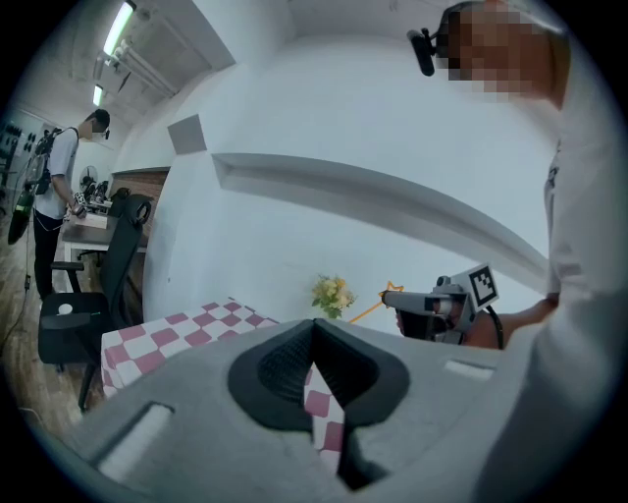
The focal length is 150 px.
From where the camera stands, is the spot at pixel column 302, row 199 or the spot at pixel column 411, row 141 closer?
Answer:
The spot at pixel column 411, row 141
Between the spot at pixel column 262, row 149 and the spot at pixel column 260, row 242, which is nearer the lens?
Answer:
The spot at pixel column 262, row 149
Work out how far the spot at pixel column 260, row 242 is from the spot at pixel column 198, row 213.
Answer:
About 16.5 in
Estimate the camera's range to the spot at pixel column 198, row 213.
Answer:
About 27.7 in
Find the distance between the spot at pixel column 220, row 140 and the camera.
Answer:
About 24.8 in
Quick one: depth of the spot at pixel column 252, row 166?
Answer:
About 28.5 in
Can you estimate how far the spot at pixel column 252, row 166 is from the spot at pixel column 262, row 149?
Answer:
About 7.7 in
